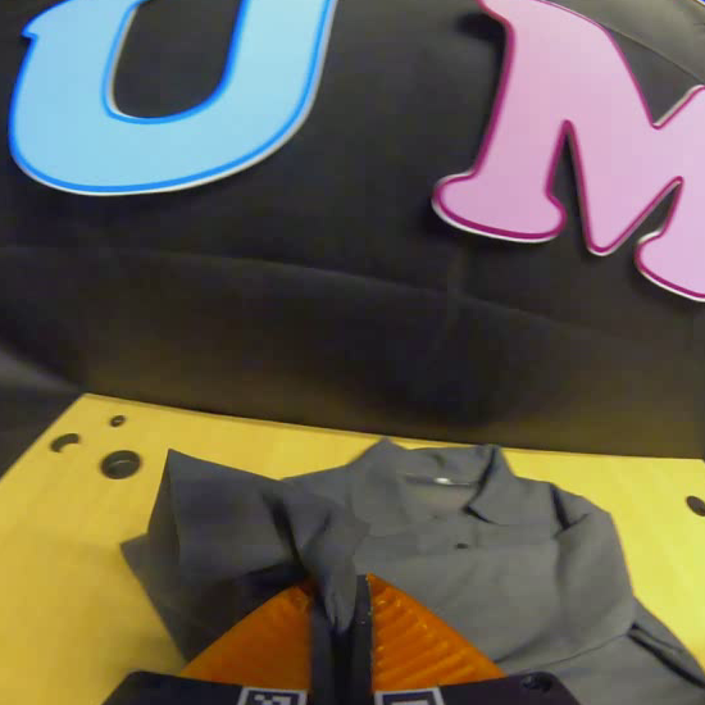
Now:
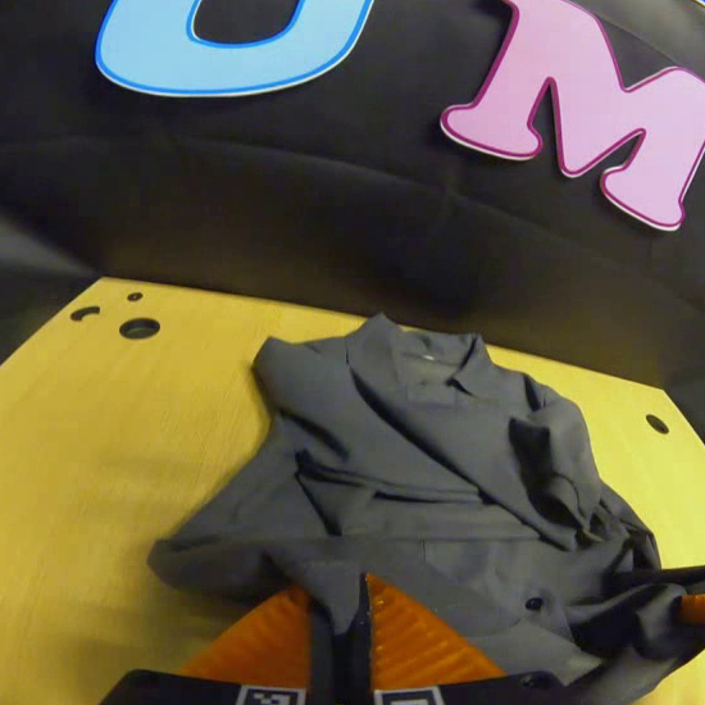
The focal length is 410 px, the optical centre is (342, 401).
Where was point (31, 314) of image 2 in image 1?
[17, 432]
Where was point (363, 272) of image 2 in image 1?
[361, 389]
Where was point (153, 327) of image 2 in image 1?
[135, 461]
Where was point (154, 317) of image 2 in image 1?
[137, 448]
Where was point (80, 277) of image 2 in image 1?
[60, 393]
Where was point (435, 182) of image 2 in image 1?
[434, 283]
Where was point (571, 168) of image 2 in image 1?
[600, 244]
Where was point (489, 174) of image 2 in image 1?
[500, 266]
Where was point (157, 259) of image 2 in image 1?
[137, 377]
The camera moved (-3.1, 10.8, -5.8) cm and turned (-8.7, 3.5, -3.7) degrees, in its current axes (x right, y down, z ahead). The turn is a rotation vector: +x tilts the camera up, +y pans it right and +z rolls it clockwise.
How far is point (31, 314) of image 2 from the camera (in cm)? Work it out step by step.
In image 1: (17, 432)
Lens distortion: too large to triangulate
Estimated depth ≈ 51.2 cm
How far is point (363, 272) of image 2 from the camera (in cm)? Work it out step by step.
In image 1: (361, 389)
Lens distortion: too large to triangulate
Estimated depth ≈ 51.7 cm
